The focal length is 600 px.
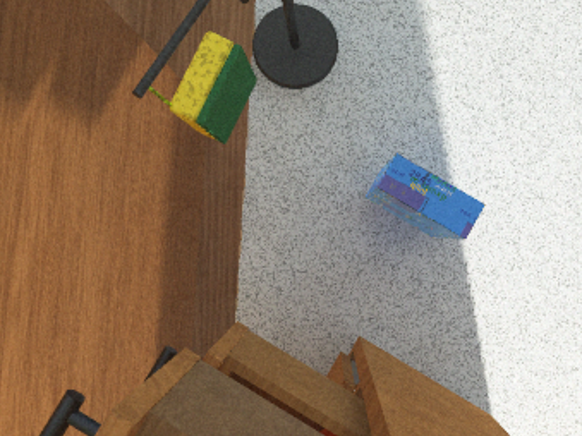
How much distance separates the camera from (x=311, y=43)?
0.716 metres

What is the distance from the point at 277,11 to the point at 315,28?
5.1cm

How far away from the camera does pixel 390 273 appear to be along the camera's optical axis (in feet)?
2.360

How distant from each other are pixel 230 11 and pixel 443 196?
1309 mm

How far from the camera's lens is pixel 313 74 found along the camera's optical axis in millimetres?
716

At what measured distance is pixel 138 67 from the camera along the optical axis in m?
1.066

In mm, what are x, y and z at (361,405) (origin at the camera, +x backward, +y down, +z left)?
(-522, 159, -60)

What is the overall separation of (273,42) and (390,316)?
1.173ft

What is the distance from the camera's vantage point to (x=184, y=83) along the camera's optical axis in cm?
41.8

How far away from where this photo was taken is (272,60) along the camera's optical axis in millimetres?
719

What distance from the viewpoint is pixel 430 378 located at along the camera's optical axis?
71.3 centimetres

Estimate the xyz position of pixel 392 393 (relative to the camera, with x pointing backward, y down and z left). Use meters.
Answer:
(-0.497, 0.143, -0.083)

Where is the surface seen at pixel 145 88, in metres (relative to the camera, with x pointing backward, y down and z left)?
(-0.354, -0.076, 0.085)

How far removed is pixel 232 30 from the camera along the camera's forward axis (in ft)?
5.522

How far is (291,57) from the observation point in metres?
0.718
